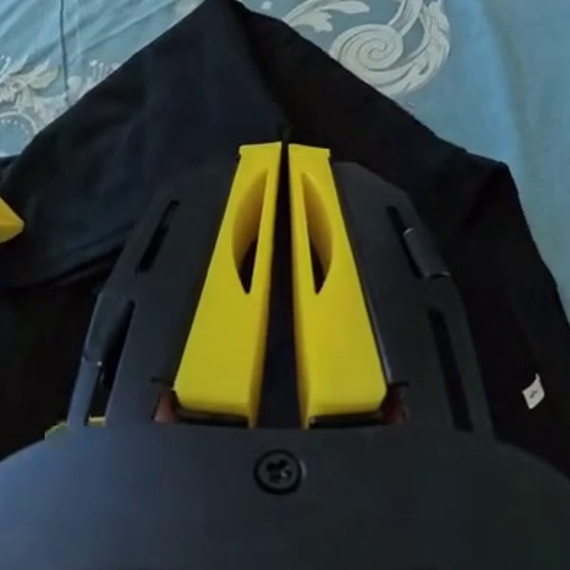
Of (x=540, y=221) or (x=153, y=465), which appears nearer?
(x=153, y=465)

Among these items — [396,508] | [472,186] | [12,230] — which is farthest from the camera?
[12,230]

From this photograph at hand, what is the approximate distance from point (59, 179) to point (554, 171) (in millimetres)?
328

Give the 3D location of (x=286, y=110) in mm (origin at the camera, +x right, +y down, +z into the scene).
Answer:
(1, -109, 237)

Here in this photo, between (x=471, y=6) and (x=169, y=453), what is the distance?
33.0 cm

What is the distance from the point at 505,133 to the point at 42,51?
1.275 ft

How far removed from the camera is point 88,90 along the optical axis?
0.807 feet

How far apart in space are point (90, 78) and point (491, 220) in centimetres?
31.0

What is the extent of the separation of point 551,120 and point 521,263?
0.346ft

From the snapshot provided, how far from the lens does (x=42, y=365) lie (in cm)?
23.8

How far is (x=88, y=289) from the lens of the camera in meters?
0.24

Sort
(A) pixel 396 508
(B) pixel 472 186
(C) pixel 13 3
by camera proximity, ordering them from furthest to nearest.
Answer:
(C) pixel 13 3 → (B) pixel 472 186 → (A) pixel 396 508

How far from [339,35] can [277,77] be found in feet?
0.20

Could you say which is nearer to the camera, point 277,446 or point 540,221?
point 277,446

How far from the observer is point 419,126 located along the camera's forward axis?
0.22m

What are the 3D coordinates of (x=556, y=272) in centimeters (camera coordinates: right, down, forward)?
(16.0, 0.2, 21.2)

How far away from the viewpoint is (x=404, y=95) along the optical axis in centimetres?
23.7

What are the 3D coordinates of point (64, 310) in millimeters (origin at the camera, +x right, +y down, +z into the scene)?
(-139, 23, 240)

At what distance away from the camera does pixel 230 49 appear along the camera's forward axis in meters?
0.23

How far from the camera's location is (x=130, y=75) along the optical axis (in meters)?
0.24

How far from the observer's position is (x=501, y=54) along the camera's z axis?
228 millimetres

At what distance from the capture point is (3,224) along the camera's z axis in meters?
0.23
